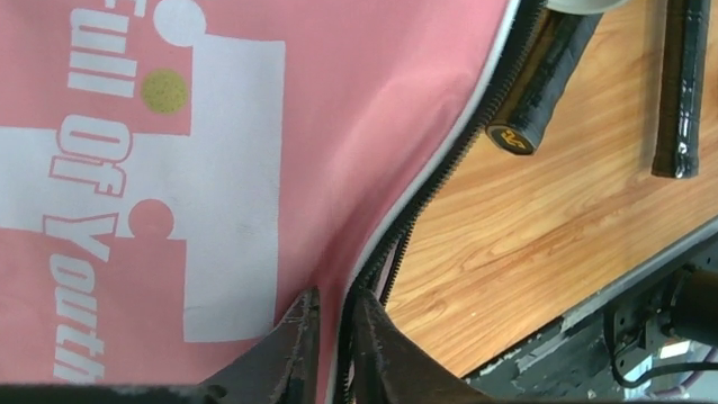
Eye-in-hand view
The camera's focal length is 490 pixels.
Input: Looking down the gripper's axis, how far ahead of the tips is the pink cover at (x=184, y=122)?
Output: 3.3 centimetres.
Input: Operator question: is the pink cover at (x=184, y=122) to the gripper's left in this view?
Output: Yes.
